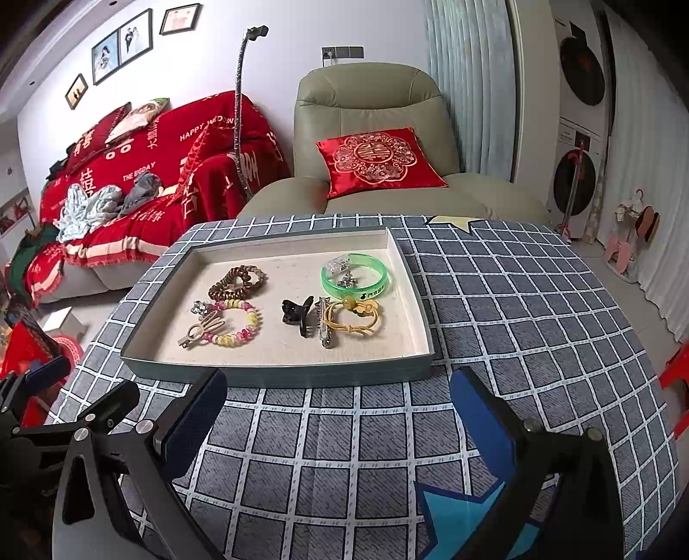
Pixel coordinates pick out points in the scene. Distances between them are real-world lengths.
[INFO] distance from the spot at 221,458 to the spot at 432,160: 125 centimeters.
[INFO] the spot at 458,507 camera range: 12 centimeters.
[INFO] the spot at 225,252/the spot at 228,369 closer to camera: The spot at 228,369.
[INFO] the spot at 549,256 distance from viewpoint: 32 centimeters.
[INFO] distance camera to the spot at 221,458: 16 centimeters.
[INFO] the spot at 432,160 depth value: 103 centimeters.
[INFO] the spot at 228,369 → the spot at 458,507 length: 20 centimeters.
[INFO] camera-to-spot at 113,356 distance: 24 centimeters.
